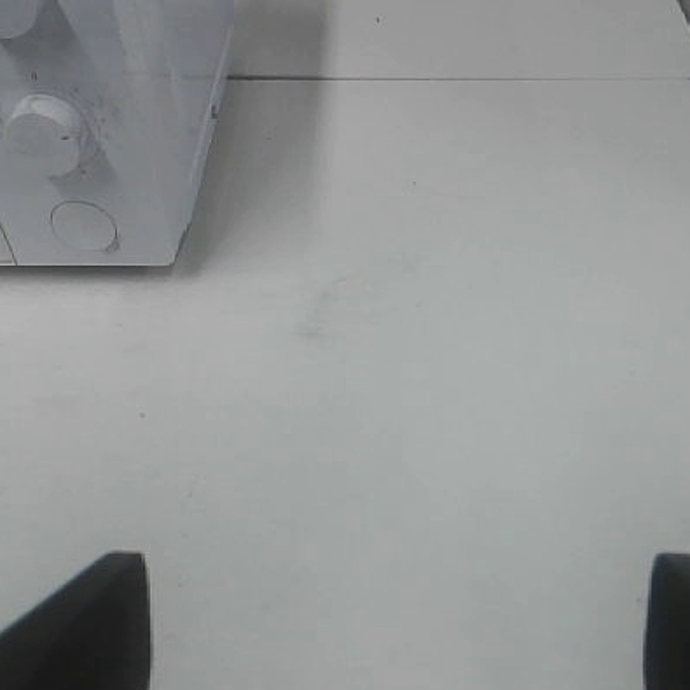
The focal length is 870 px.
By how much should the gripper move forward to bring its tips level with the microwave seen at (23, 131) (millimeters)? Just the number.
353

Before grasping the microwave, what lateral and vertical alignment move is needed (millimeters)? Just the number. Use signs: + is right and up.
(-180, +34)

